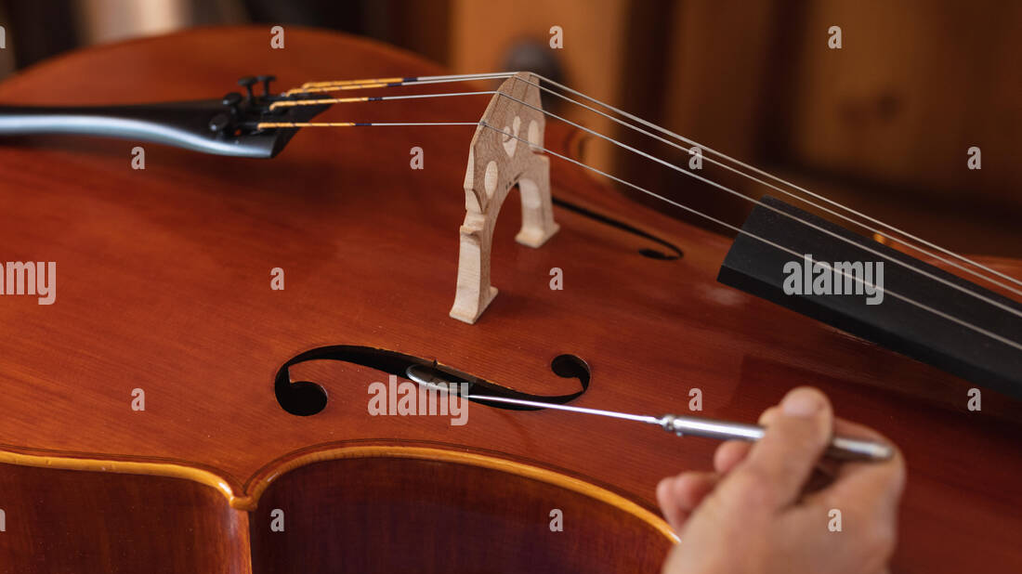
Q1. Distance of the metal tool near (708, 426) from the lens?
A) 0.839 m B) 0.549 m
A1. B

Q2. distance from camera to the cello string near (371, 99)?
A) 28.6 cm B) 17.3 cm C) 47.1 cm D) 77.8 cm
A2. D

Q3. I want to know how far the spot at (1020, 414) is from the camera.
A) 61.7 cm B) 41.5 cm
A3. A

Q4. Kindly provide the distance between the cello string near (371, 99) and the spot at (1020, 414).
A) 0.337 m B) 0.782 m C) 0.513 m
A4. A

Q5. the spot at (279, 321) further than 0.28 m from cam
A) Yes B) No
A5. A

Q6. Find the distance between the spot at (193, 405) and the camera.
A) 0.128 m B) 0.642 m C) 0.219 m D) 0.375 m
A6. B

